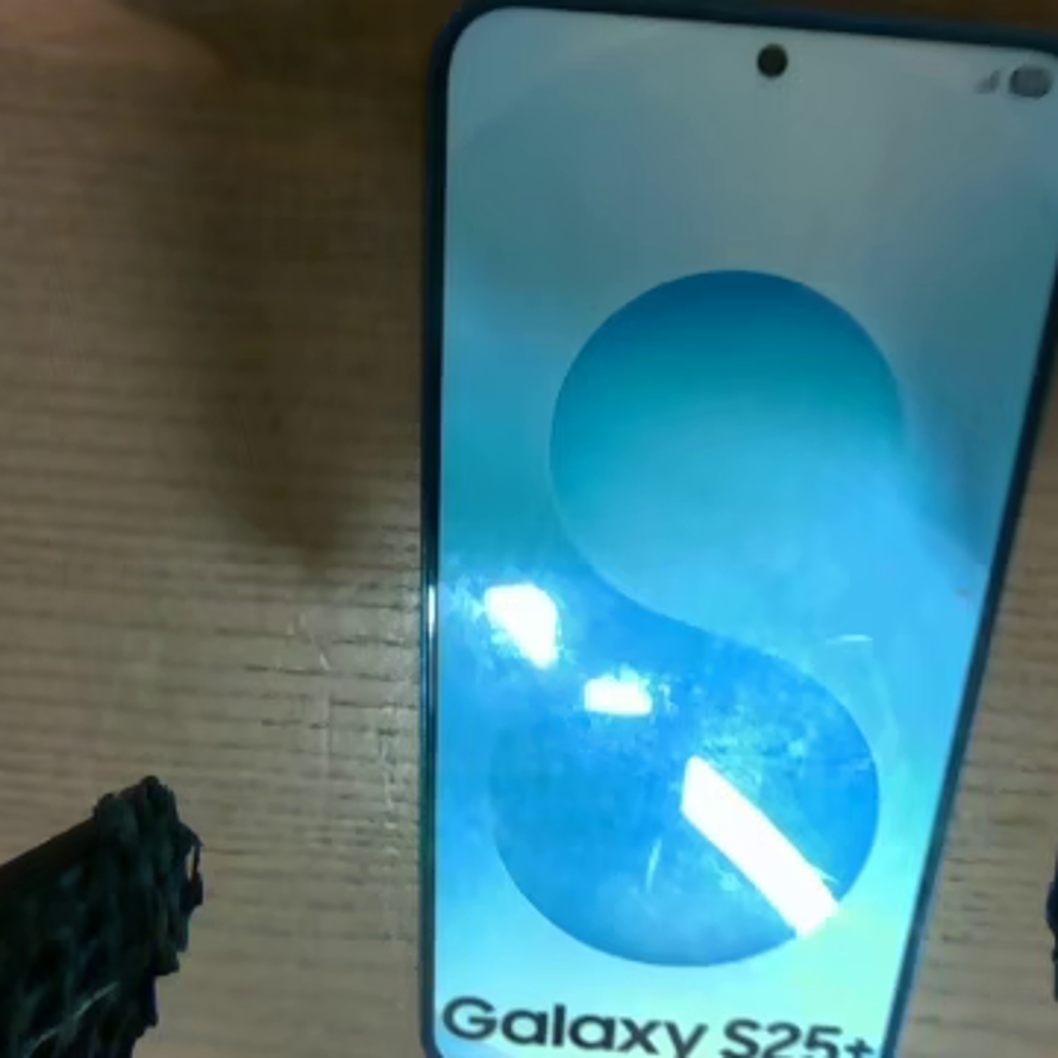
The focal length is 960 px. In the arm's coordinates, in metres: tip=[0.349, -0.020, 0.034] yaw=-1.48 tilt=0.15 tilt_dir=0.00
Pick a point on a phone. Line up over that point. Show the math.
Phone: pixel (736, 530)
Where the gripper would land: (610, 697)
Offset right in the picture: about 0.015 m
Offset up in the picture: about 0.024 m
Picture right, in the arm's axes = (cos(yaw), sin(yaw)) = (cos(-1.48), sin(-1.48)) = (0.091, -0.996)
Picture up, in the arm's axes = (-sin(yaw), cos(yaw)) = (0.996, 0.091)
Move = offset right * picture right + offset up * picture up = 0.015 * (0.091, -0.996) + 0.024 * (0.996, 0.091) = (0.025, -0.013) m
Goal = tip + move = (0.349, -0.020) + (0.025, -0.013) = (0.374, -0.033) m
Length of the move = sqrt(0.025^2 + (-0.013)^2) = 0.028 m
Lined up already (within 0.02 m)? 0.028 >= 0.02, so no
